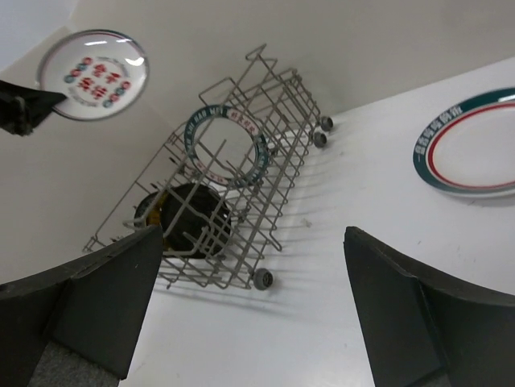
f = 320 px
In the camera frame (x right, y down, z forward), what are the coordinates of the small wheel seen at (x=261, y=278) if the origin is placed at the point where the gripper's fingertips meet? Use cm.
(0.2, 11.8, 34.7)

